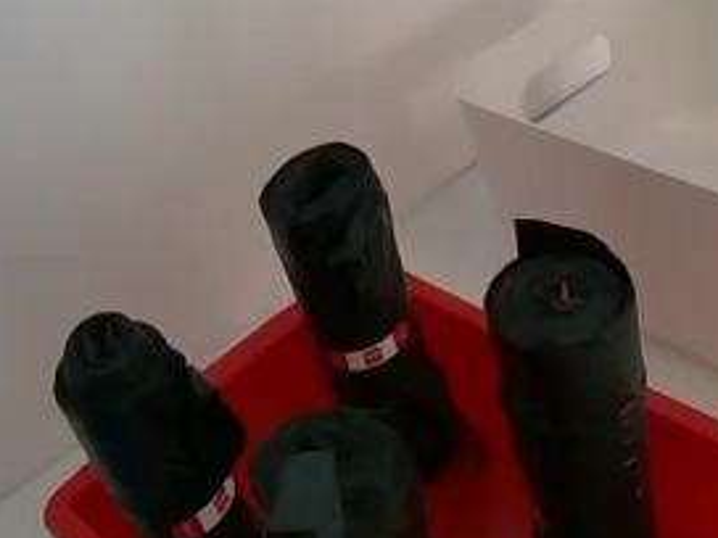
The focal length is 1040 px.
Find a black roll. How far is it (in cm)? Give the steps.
Location: (563, 304)
Opposite edges: (516, 447), (645, 431)
Apparent size = sqrt((645 - 516)**2 + (447 - 431)**2) = 130 px
True size ~ 4.0 cm
Depth = focal length * true size / apparent size = 1040 * 4.0 / 130 = 32.0 cm
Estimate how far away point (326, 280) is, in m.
0.377
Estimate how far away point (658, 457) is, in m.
0.400
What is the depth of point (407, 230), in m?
0.625
